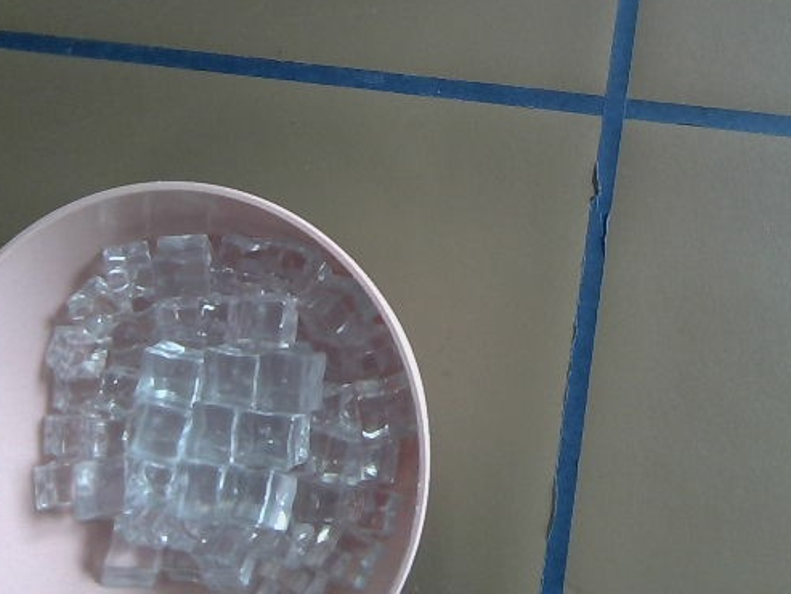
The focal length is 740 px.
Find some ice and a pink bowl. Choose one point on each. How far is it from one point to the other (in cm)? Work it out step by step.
Ice: at (52, 480), depth: about 32.3 cm
Pink bowl: at (34, 553), depth: about 31.6 cm
Offset in the image plane: about 2.8 cm
Depth offset = 32.3 - 31.6 = 0.7 cm
Straight-line distance = sqrt(offset in the image plane^2 + depth offset^2) = sqrt(2.8^2 + 0.7^2) = 2.9 cm
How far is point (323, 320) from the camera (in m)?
0.319
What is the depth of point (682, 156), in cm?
35.8
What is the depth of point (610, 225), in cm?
35.9
